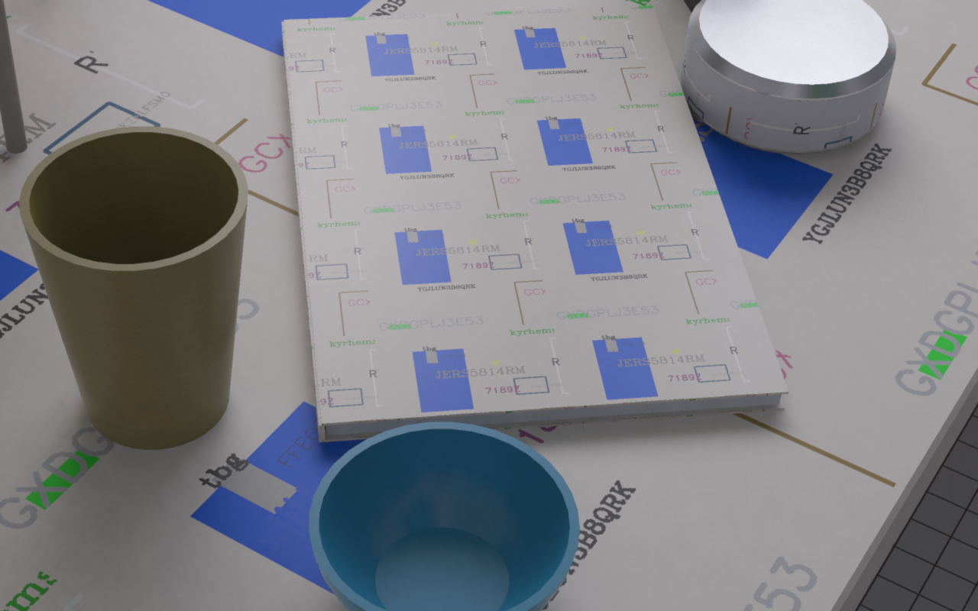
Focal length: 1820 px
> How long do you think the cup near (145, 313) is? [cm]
10.5cm
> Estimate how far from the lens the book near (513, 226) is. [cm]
68.4cm
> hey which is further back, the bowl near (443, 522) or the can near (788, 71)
The can
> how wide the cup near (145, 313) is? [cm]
6.2cm
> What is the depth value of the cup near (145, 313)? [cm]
55.4cm
